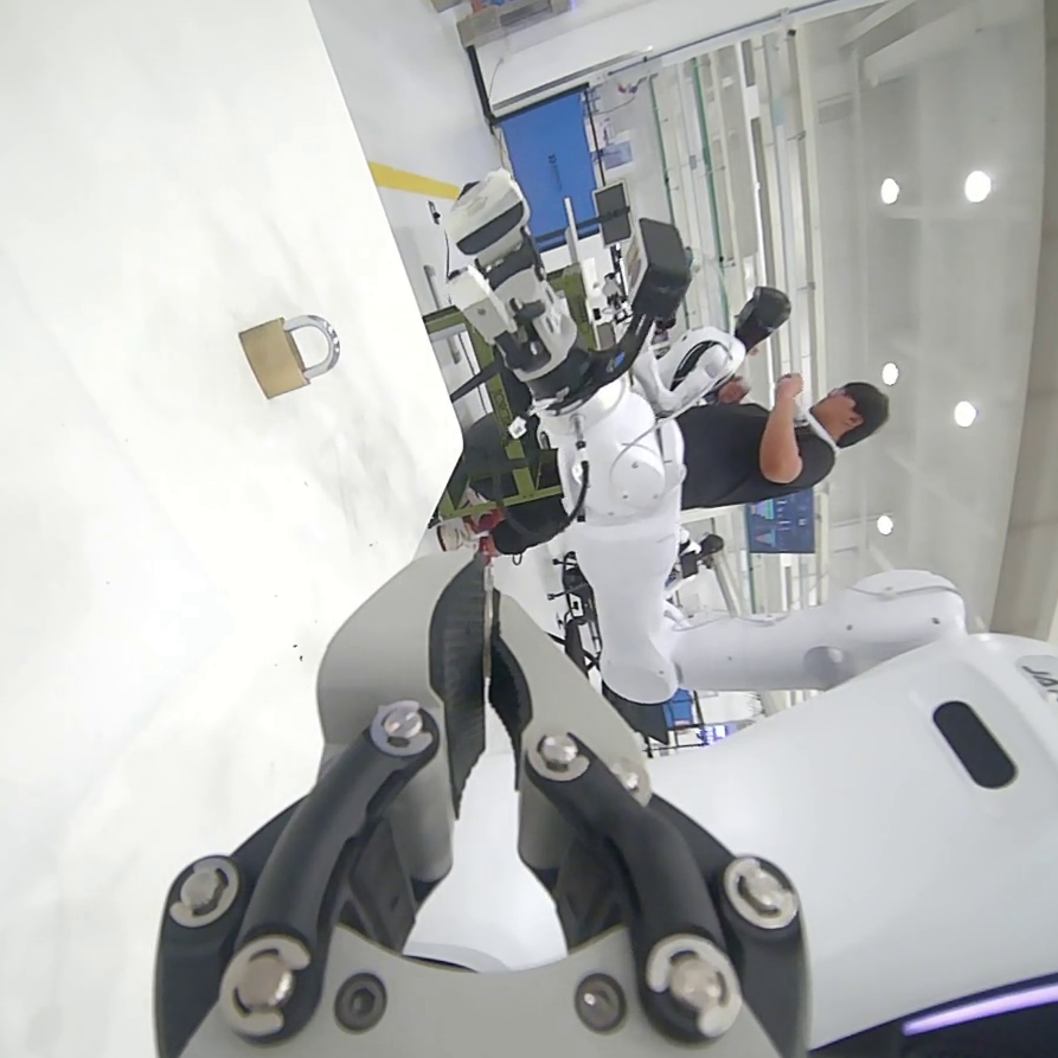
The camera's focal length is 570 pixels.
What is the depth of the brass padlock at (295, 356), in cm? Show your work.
True size ≈ 4.3 cm
Endpoints: (281, 319), (306, 384)
Size in the image = √((306 − 281)² + (384 − 319)²) = 70 px
Depth = focal length × true size / size in the image = 570 × 4.3 / 70 = 35.0 cm
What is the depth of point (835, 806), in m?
0.353
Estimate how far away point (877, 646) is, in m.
0.532
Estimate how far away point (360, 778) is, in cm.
8.3
